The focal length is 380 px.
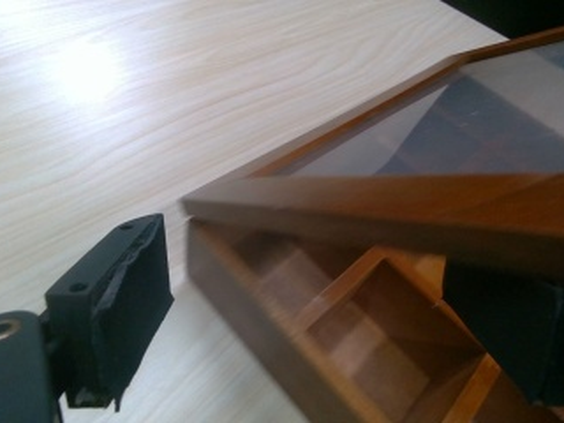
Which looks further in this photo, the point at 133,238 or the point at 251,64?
the point at 251,64

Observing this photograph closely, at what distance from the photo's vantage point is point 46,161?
0.234 metres

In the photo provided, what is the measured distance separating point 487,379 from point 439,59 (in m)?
0.378

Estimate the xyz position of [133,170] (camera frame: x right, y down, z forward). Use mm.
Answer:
(-98, -27, 245)

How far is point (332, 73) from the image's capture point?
36.6 centimetres

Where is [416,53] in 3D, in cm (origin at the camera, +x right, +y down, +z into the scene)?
(14.9, -17.6, 42.8)

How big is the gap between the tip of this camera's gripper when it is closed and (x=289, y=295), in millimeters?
106

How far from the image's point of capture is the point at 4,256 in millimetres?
193

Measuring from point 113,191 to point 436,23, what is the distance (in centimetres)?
45.1

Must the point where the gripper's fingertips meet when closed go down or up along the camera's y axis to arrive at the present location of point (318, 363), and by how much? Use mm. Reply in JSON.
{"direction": "down", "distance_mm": 50}

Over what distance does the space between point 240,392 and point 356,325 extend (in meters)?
0.071

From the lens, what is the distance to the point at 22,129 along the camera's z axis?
0.245 m

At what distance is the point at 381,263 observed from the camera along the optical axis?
7.14 inches

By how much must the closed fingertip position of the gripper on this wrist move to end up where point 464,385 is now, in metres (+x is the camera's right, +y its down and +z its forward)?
(0.067, 0.064, 0.043)

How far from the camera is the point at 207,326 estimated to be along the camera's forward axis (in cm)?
19.5

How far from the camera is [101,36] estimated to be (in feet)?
1.062

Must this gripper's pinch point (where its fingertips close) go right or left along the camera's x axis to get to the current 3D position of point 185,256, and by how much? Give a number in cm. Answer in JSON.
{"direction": "left", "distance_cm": 5.6}

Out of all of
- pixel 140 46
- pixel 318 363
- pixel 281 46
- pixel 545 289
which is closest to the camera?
pixel 545 289

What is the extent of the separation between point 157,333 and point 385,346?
0.389 feet

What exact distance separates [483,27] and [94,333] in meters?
0.603

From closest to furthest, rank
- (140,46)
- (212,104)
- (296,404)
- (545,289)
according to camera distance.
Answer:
(545,289), (296,404), (212,104), (140,46)

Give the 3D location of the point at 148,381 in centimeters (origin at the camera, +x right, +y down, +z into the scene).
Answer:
(-6.2, 7.9, 17.4)

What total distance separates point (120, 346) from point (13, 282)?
0.516 feet

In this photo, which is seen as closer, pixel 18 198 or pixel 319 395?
pixel 319 395

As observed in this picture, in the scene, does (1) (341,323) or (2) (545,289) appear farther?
(1) (341,323)

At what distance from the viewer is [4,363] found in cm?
5.2

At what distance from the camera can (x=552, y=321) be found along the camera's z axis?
0.209ft
